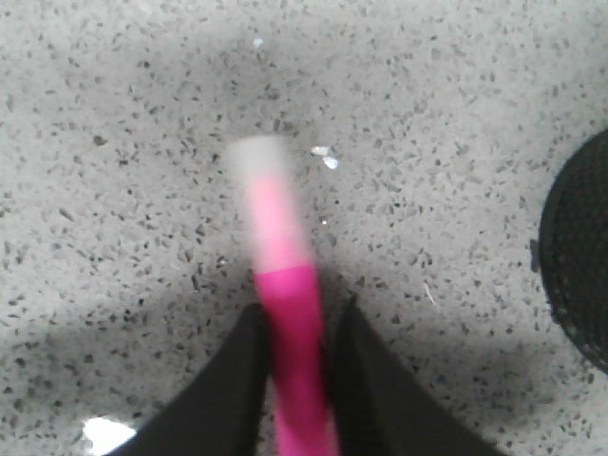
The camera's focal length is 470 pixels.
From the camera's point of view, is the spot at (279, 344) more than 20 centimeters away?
Nope.
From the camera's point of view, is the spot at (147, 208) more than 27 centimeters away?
Nope.
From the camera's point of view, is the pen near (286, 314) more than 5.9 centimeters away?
Yep.
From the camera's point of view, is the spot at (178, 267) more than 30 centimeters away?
Nope.
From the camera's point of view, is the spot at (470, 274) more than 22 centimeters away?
Nope.
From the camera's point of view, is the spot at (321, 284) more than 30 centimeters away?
Nope.
